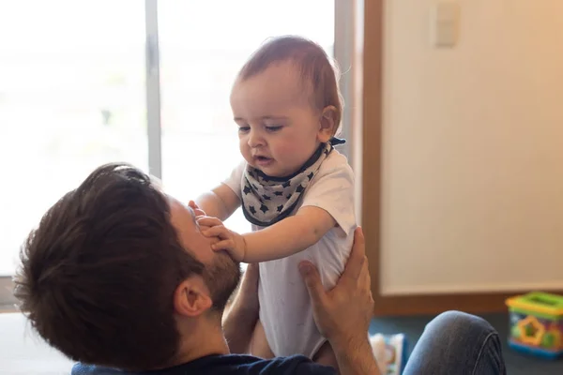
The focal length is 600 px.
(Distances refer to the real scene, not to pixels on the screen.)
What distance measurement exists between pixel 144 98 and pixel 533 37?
1.62 m

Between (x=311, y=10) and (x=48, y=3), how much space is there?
106 cm

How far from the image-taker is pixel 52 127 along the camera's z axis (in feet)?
8.14

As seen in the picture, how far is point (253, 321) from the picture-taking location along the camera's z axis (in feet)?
3.97

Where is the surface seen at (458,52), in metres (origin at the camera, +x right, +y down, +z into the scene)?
(0.71, -0.54, 2.41)

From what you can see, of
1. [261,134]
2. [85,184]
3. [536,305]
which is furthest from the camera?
[536,305]

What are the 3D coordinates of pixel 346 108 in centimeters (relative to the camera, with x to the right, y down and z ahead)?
(28, -34, 255)

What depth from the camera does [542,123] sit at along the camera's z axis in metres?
2.51

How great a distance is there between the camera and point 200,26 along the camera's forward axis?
246 cm

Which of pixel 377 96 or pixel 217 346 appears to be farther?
pixel 377 96

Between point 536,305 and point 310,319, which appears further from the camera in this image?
point 536,305

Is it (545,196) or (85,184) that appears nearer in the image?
(85,184)

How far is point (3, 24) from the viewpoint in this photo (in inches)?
94.2

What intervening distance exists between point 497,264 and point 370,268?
22.1 inches

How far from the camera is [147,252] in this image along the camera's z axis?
694mm

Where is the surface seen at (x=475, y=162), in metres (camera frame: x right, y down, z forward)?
(0.80, -0.10, 2.48)

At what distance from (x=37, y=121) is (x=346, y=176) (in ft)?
6.07

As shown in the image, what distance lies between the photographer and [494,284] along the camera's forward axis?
8.46 ft

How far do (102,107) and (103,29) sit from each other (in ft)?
1.03

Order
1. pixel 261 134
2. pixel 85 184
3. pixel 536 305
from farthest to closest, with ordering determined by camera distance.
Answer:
pixel 536 305 > pixel 261 134 > pixel 85 184

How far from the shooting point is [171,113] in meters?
2.51

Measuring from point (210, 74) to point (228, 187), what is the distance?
1469 millimetres

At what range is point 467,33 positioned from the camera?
94.7 inches
